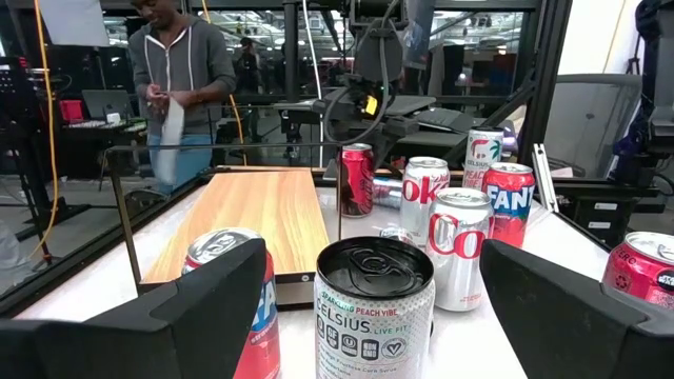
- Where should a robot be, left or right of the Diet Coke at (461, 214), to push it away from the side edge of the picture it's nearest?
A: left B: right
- B
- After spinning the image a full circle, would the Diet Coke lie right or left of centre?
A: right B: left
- A
